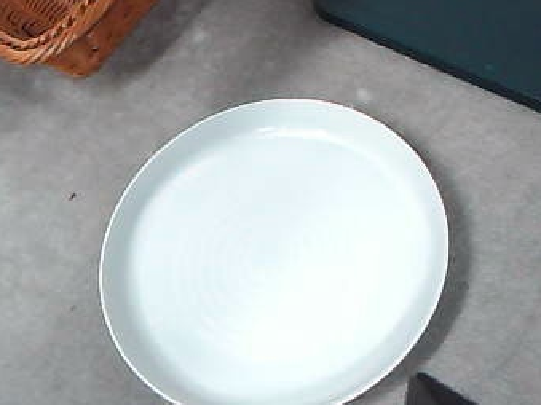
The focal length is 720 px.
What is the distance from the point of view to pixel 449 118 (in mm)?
411

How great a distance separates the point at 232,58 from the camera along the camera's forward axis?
469mm

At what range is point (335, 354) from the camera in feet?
1.175

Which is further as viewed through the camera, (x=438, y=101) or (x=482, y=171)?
(x=438, y=101)

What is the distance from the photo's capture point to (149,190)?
420mm

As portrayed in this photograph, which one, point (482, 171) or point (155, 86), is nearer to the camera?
point (482, 171)

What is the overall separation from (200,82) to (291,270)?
0.151m

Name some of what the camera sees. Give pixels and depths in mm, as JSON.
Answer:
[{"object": "white plate", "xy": [161, 326], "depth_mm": 385}]

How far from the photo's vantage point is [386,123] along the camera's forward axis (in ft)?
1.374

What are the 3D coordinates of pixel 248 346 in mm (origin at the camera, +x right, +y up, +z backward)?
(-11, -75, -370)

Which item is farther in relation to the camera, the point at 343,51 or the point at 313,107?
the point at 343,51

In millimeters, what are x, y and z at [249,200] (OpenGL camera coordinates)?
(-12, 1, -410)

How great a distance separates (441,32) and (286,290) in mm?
177

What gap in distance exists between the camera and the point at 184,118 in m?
0.456

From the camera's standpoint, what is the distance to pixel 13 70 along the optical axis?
0.515 meters

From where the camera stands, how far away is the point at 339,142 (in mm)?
411

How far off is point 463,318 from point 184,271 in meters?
0.147

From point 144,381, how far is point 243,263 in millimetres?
83
